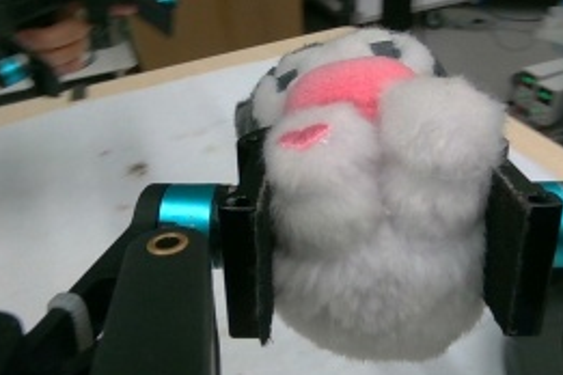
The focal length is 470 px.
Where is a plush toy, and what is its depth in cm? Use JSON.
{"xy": [380, 212], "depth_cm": 8.1}
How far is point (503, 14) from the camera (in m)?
2.677
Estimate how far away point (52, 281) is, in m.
0.348
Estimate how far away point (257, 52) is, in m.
0.715
